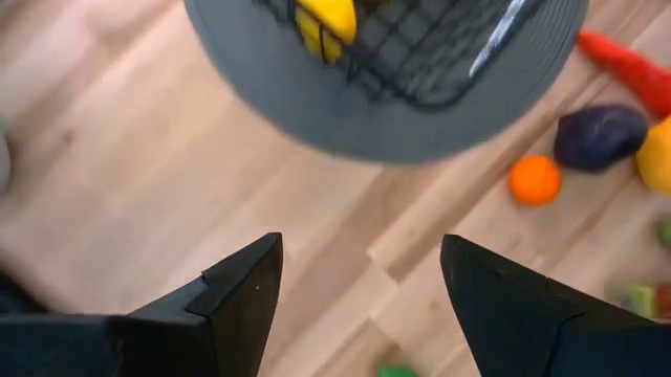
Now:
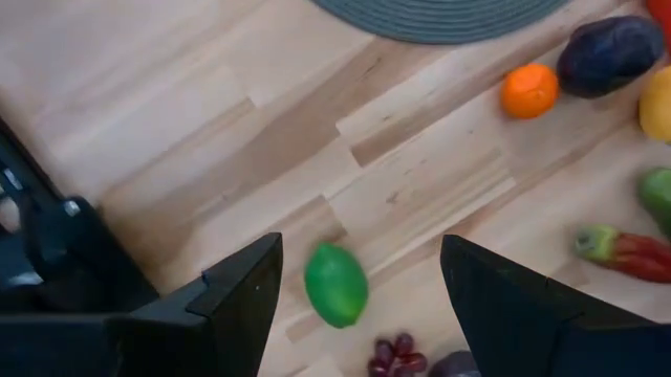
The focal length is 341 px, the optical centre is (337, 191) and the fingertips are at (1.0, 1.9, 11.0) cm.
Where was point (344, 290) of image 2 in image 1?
out of view
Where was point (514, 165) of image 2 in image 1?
[538, 245]
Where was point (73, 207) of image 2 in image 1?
out of view
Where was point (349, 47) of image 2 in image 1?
[363, 181]
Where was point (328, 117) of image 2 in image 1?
[359, 247]
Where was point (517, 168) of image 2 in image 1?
[541, 247]
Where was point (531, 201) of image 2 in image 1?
[561, 274]
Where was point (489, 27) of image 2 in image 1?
[482, 132]
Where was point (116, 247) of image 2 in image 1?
out of view
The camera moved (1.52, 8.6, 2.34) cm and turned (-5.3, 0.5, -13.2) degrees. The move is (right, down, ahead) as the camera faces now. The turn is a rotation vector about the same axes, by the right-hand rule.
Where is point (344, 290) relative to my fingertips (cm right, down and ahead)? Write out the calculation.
Match in image 1: out of view, so can't triangulate
Depth ≈ 26.3 cm
Right of the camera = (x - centre x) × depth / focal length = (344 - 337) × 26.3 / 341 = 0.5 cm
Down from the camera = (y - centre y) × depth / focal length = (290 - 191) × 26.3 / 341 = 7.6 cm
From the fingertips = (right, down, depth) - fingertips = (0.5, 7.6, 26.3) - (1.0, 1.9, 11.0) = (-0.5, 5.7, 15.3) cm
If I closed now, would that point be between the fingertips? no
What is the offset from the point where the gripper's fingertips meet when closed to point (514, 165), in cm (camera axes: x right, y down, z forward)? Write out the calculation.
Match in image 1: (538, 245)
Lens distortion: small
Without the rotation = (538, 245) rotated by (5.3, -0.5, 13.2) degrees = (517, 256)
Disparity in y = 256 - 165 = 91 px
Pixels from centre = 256 - 191 = 65 px
Depth = (focal length × move down - pixels from centre × move ahead) / disparity = (341 × 8.6 - 65 × 2.34) / 91 = (2932.6 - 152.1) / 91 = 2780.5 / 91 = 30.6 cm
Right of the camera = (x - centre x) × depth / focal length = (514 - 337) × 30.6 / 341 = 15.9 cm
Down from the camera = (y - centre y) × depth / focal length = (165 - 191) × 30.6 / 341 = -2.3 cm
From the fingertips = (right, down, depth) - fingertips = (15.9, -2.3, 30.6) - (1.0, 1.9, 11.0) = (14.9, -4.2, 19.6) cm
If I closed now, would that point be between the fingertips? no
